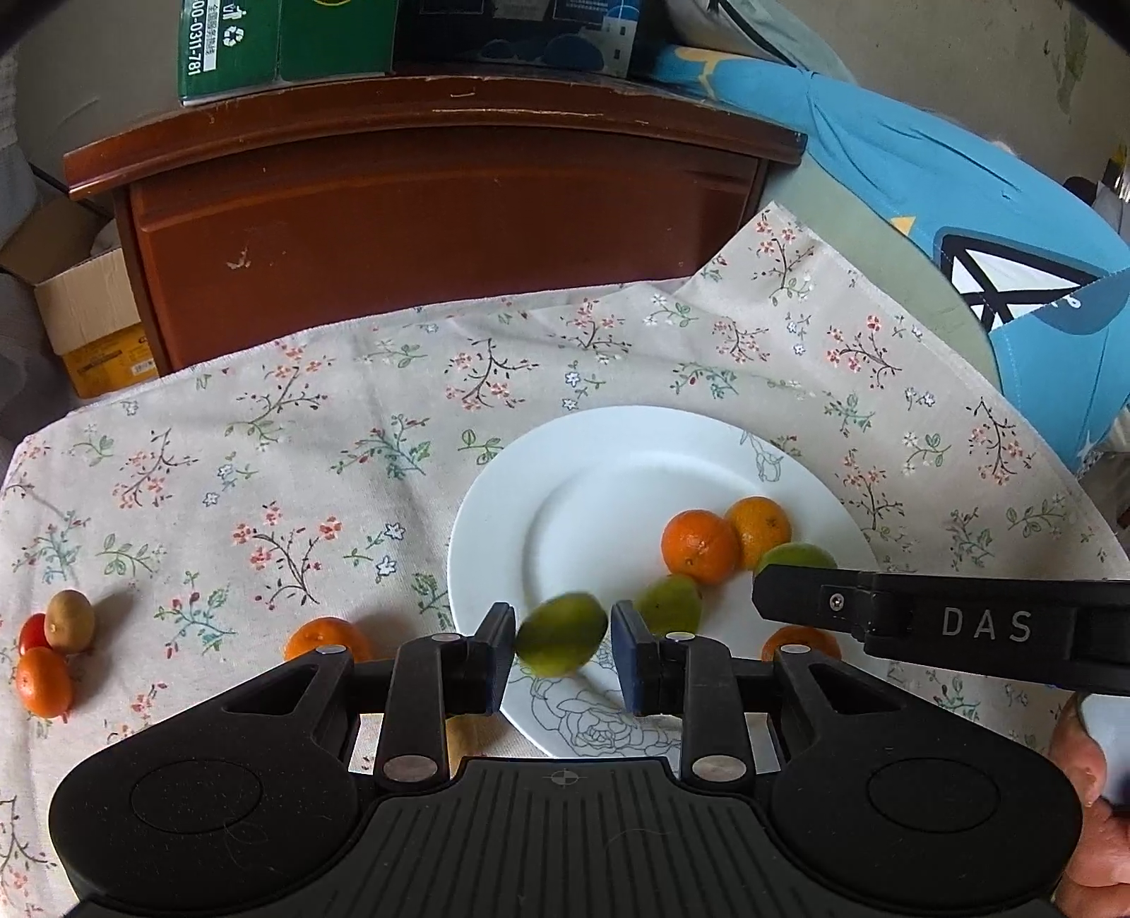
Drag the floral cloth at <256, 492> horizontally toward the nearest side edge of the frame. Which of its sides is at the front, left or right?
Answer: left
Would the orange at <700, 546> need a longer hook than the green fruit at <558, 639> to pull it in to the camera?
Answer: yes
